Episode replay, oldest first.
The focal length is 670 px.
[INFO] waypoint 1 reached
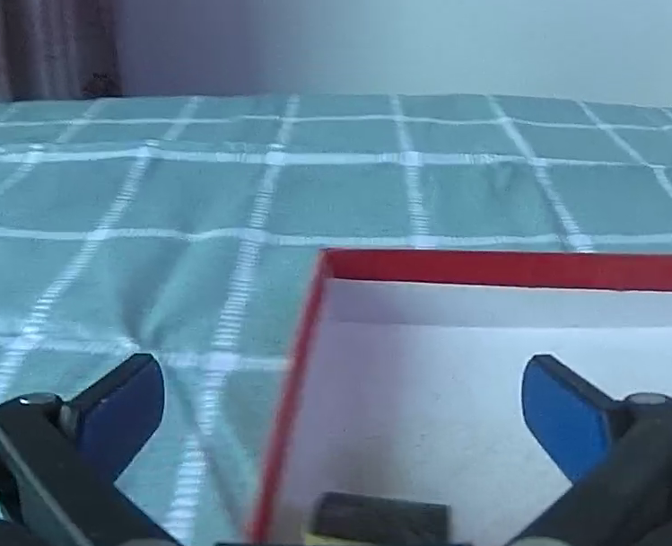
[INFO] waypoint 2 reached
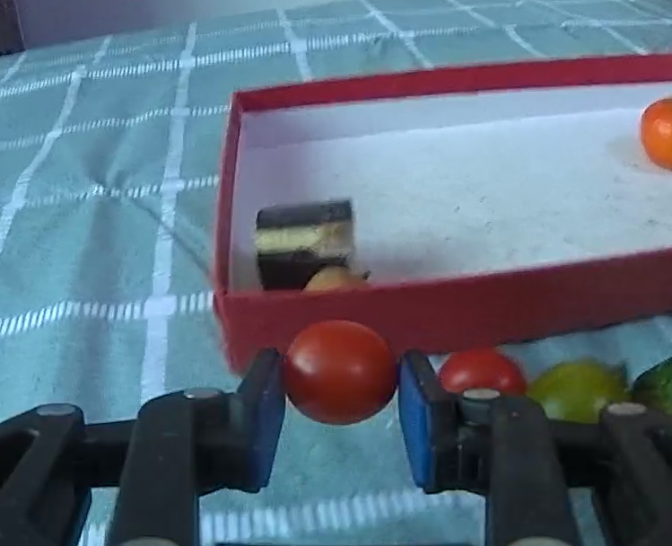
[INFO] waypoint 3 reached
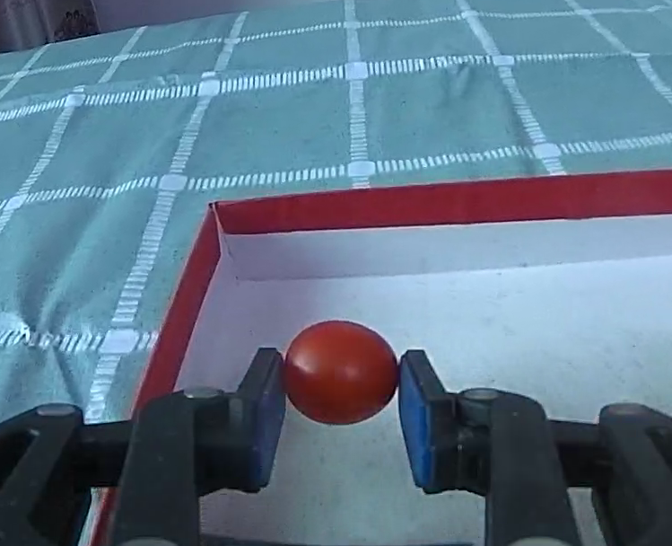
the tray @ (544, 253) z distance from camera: 234 millimeters
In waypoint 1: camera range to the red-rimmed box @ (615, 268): 273 millimeters
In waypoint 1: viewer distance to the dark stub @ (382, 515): 162 millimeters
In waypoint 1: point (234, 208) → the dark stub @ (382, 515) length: 257 millimeters
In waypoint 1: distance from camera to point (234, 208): 388 millimeters
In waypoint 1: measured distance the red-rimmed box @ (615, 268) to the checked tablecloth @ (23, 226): 320 millimeters
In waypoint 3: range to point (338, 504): 174 millimeters
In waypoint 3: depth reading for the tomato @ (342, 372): 145 millimeters
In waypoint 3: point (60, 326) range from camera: 242 millimeters
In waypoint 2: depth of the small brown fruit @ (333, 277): 219 millimeters
